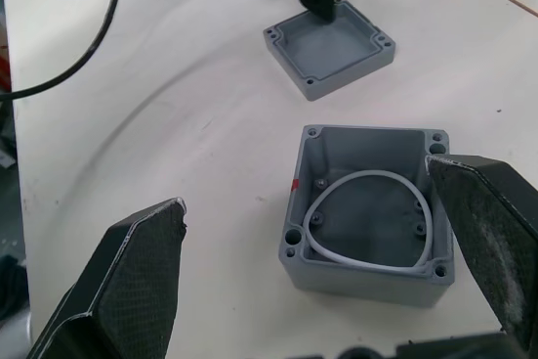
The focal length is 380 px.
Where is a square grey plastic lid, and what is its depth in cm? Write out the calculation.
Position in the image: (324, 56)
Edges: (283, 67), (372, 24)
Apparent span = √((372 - 283)² + (67 - 24)²) = 99 px
True span ≈ 7.7 cm
Distance from the camera = focal length · true span / apparent span = 380 · 7.7 / 99 = 29.6 cm
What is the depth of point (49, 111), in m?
0.304
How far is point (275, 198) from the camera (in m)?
0.229
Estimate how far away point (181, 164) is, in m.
0.254
